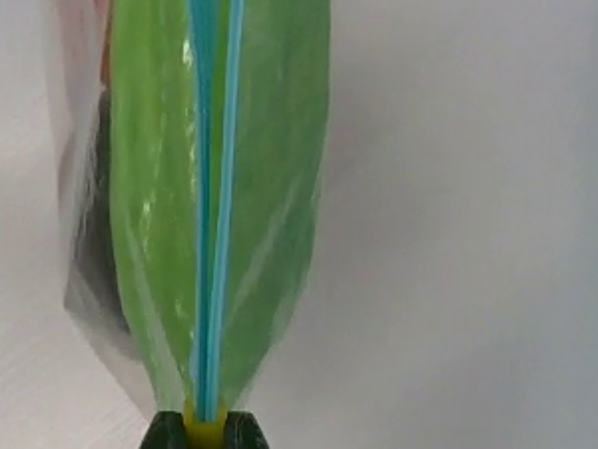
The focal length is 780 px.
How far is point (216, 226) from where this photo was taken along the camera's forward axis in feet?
0.468

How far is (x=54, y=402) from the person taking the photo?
13.19 inches

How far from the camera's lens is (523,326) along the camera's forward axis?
35.2cm

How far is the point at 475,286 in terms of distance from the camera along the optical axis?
0.355 metres

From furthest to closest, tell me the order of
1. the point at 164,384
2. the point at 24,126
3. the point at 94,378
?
the point at 24,126 > the point at 94,378 > the point at 164,384

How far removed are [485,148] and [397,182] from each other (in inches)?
1.71

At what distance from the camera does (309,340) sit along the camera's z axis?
346 millimetres

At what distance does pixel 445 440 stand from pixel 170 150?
23.6 cm

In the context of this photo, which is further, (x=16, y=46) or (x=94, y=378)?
(x=16, y=46)

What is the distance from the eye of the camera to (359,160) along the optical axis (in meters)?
0.368

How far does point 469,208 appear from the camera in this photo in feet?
1.196

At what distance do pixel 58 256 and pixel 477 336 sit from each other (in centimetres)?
19.2

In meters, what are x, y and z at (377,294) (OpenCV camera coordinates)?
(0.035, 0.032, 0.353)

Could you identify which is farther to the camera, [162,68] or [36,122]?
[36,122]

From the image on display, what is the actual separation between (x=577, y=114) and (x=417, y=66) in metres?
0.076

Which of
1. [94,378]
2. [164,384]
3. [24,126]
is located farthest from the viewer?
[24,126]

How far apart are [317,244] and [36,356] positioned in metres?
0.137

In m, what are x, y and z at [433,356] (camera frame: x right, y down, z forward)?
(0.059, 0.058, 0.347)

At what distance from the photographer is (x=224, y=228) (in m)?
0.142

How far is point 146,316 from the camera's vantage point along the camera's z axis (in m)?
0.146

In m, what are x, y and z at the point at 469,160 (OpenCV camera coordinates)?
(0.077, -0.028, 0.370)

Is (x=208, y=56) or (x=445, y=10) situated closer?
(x=208, y=56)

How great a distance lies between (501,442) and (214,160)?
0.801 feet
